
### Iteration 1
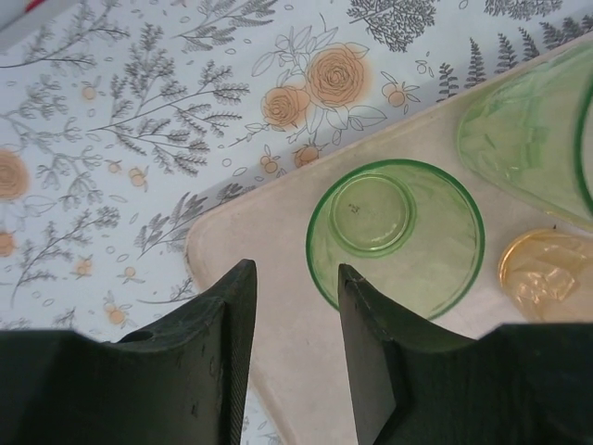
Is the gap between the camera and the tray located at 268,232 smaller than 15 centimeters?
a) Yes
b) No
b) No
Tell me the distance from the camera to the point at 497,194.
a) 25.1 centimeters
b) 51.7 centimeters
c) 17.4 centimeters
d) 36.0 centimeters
a) 25.1 centimeters

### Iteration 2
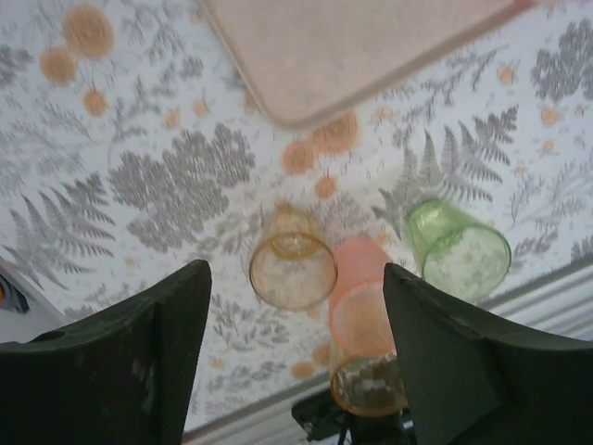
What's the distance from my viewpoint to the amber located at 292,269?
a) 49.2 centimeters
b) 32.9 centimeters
b) 32.9 centimeters

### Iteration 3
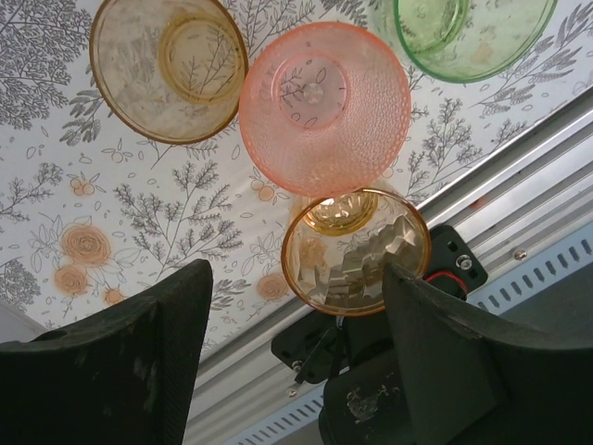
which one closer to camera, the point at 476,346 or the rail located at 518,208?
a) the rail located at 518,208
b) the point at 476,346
b) the point at 476,346
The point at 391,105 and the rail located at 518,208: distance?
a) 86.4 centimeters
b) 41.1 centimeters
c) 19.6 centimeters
c) 19.6 centimeters
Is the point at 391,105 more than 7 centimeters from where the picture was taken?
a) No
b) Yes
b) Yes
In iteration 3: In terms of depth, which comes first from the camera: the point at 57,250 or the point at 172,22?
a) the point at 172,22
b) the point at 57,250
a) the point at 172,22

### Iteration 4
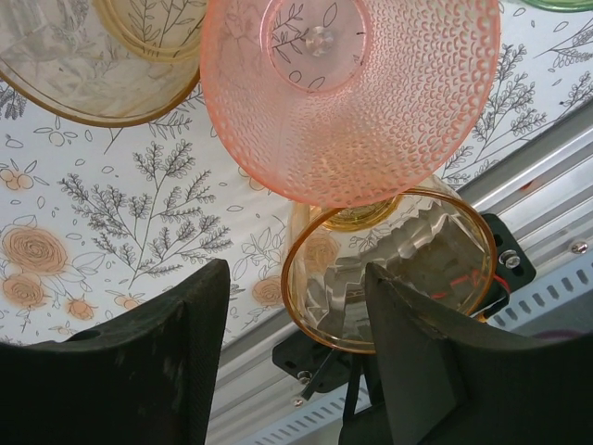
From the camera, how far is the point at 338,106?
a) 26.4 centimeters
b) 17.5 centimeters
b) 17.5 centimeters
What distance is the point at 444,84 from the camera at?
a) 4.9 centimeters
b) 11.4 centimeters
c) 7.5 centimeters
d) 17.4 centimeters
b) 11.4 centimeters

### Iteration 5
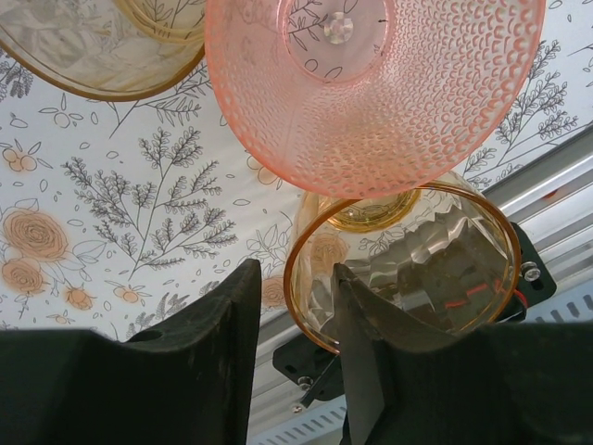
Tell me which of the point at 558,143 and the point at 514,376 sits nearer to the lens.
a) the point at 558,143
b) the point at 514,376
b) the point at 514,376
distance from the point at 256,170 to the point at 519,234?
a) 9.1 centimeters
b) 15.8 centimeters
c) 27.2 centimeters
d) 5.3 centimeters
b) 15.8 centimeters
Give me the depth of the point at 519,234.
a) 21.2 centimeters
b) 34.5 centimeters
a) 21.2 centimeters

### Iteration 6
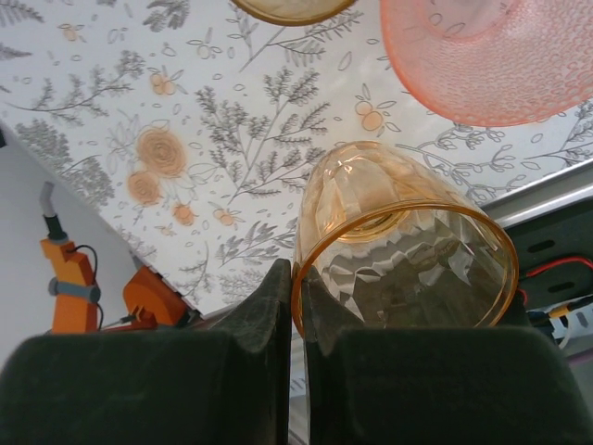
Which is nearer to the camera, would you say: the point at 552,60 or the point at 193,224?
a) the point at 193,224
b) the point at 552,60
b) the point at 552,60
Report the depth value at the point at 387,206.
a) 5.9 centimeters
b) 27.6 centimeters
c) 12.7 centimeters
c) 12.7 centimeters
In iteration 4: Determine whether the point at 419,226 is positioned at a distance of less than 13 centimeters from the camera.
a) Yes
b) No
b) No
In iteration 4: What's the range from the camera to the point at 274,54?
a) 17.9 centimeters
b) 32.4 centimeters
a) 17.9 centimeters
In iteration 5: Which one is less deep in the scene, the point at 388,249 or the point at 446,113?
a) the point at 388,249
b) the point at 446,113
b) the point at 446,113
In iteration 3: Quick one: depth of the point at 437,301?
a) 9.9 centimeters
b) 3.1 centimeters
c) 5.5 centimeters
a) 9.9 centimeters
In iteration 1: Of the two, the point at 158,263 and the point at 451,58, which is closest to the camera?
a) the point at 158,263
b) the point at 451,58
b) the point at 451,58
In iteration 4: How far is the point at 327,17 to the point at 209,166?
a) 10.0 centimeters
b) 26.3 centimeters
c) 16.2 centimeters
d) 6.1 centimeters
a) 10.0 centimeters
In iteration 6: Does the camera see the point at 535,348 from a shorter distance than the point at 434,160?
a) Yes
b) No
a) Yes
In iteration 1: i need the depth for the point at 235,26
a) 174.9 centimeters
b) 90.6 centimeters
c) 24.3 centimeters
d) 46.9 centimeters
c) 24.3 centimeters
